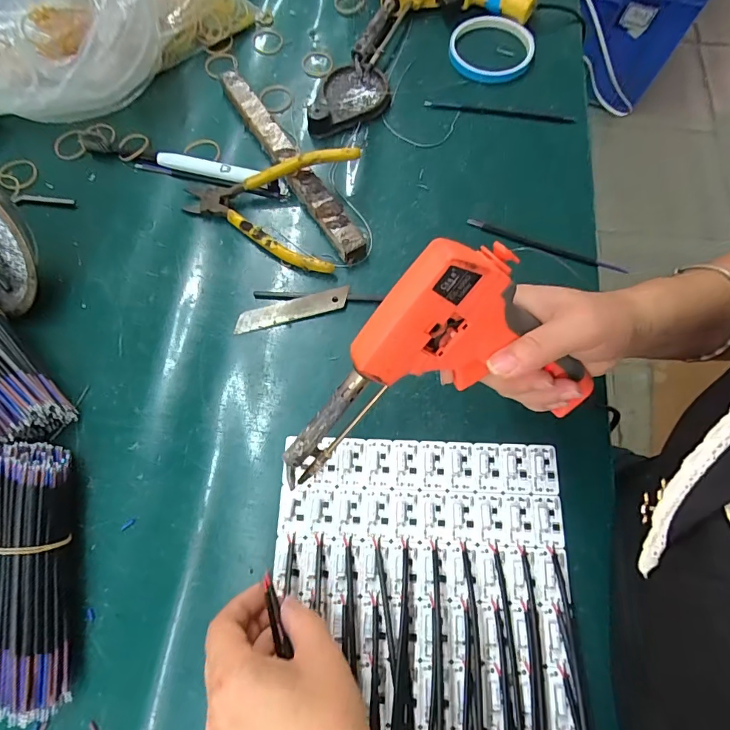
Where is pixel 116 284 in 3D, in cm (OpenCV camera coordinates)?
(-20.8, -6.8, 36.9)

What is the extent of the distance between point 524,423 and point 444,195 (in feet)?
0.71

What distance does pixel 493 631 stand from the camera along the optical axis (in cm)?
28.7

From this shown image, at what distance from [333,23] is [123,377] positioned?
0.41 m

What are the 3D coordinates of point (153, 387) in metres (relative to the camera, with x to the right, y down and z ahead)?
(-0.164, 0.017, 0.341)

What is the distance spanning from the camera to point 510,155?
41.8cm

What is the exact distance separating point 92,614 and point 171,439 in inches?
4.76

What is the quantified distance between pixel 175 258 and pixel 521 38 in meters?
0.41

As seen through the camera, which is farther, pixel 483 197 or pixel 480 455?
pixel 483 197

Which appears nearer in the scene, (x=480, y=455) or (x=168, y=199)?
(x=480, y=455)

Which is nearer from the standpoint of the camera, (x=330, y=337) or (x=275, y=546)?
(x=275, y=546)

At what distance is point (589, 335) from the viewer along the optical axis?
234 millimetres

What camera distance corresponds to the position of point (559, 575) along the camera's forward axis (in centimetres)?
29.6

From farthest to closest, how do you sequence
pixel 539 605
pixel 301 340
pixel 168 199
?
pixel 168 199
pixel 301 340
pixel 539 605

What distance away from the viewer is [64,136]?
1.340ft

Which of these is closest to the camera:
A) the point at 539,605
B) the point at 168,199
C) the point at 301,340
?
the point at 539,605

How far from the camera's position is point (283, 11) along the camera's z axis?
453 mm

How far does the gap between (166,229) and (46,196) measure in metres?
0.11

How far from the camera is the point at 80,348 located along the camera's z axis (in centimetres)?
35.2

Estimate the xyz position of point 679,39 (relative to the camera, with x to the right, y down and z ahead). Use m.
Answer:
(0.880, -0.911, 1.233)

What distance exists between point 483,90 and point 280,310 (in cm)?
30.7

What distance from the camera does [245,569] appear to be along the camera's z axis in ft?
0.98

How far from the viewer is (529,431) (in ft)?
1.08
